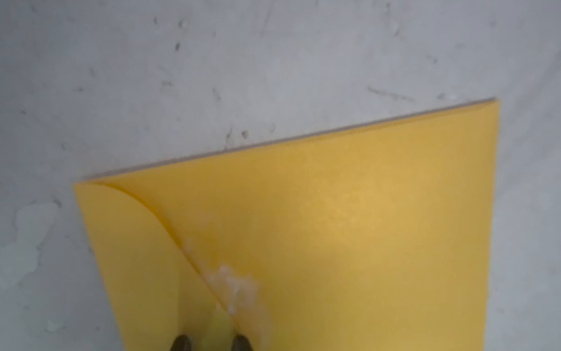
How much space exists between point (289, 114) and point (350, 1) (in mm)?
27

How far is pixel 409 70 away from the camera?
0.084 m

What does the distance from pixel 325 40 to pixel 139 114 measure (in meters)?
0.049

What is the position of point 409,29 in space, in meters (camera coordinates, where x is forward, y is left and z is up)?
(0.082, -0.029, 0.032)

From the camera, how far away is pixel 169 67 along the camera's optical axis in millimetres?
72

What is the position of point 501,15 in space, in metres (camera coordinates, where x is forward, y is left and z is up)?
(0.085, -0.050, 0.035)

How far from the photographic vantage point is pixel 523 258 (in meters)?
0.105

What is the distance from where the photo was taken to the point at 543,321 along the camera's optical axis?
11.3 centimetres

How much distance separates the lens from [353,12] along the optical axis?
0.256 feet

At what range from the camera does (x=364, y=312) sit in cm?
9.9

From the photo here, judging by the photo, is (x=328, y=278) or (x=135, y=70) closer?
(x=135, y=70)

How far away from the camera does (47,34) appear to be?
0.064 meters

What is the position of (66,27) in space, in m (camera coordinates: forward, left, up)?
(0.065, 0.051, 0.034)

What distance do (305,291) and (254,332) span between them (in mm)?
20

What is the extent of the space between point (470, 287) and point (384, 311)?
0.025 m

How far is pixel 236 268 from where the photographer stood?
0.289 ft

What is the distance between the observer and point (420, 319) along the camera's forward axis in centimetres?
10.4

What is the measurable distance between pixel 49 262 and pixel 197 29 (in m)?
0.074

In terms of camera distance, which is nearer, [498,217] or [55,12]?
[55,12]

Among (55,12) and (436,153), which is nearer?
(55,12)
